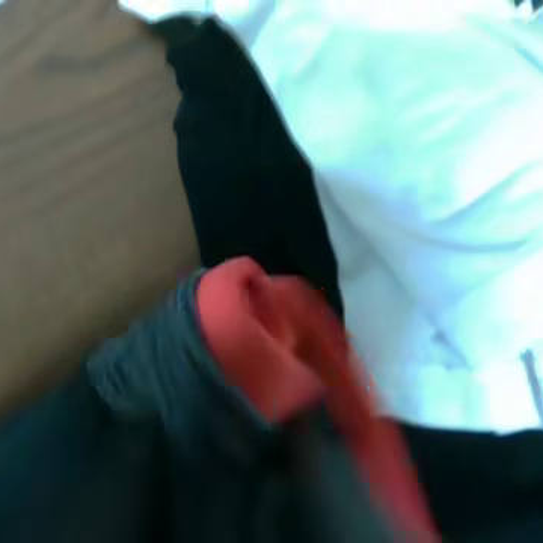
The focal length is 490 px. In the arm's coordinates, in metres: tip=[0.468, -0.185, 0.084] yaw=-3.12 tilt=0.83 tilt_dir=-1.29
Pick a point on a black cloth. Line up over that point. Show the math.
Black cloth: at (531, 487)
Where the gripper would land: (290, 453)
Gap right in the picture ≈ 0.074 m
Gap up in the picture ≈ -0.010 m
Picture right, in the arm's axes = (cos(yaw), sin(yaw)) = (cos(-3.12), sin(-3.12)) = (-1.000, -0.022)
Picture up, in the arm's axes = (-sin(yaw), cos(yaw)) = (0.022, -1.000)
Move = gap right * picture right + gap up * picture up = 0.074 * (-1.000, -0.022) + (-0.010) * (0.022, -1.000) = (-0.074, 0.008) m
New position = tip + move = (0.468, -0.185) + (-0.074, 0.008) = (0.394, -0.177) m
Distance to move = sqrt((-0.074)^2 + 0.008^2) = 0.074 m
Lined up to begin with (within 0.02 m)? 0.074 >= 0.02, so no
